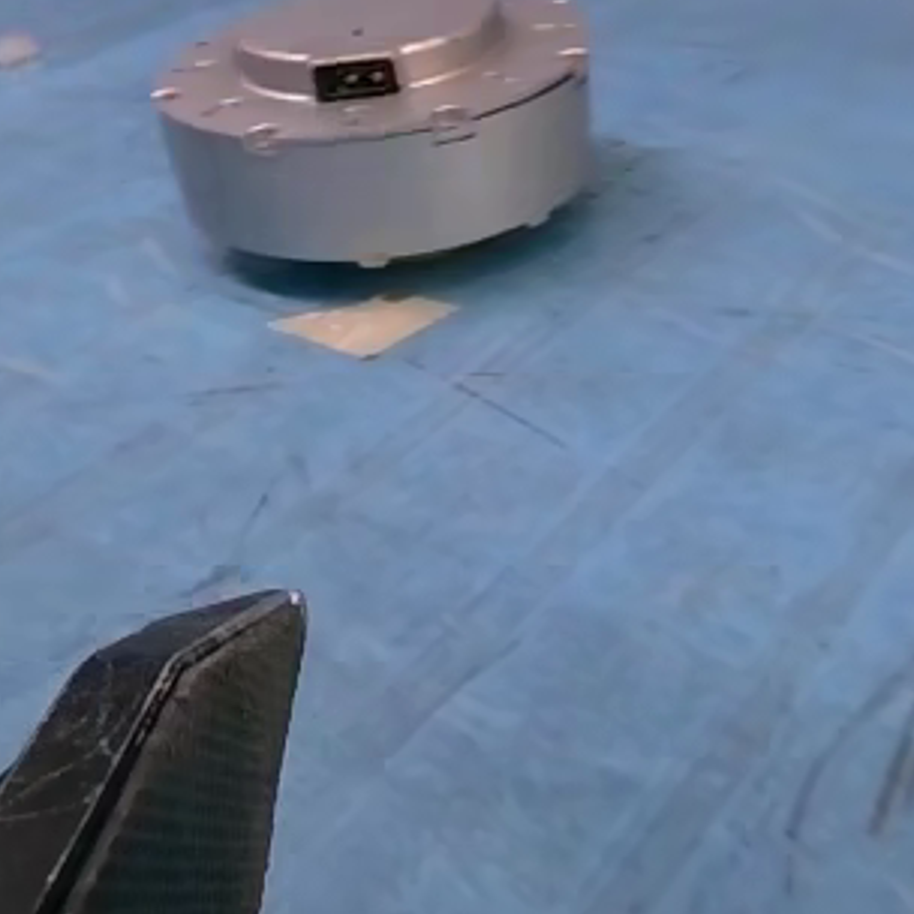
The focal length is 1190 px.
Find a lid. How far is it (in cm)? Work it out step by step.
Pixel: (368, 31)
Edges: (172, 163), (586, 73)
Size in pixels = √((586 - 172)² + (163 - 73)²) = 424 px
Actual size ≈ 8.5 cm
Depth = focal length × actual size / size in pixels = 1190 × 8.5 / 424 = 23.9 cm
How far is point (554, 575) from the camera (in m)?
0.170
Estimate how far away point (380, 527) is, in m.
0.181
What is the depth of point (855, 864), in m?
0.129
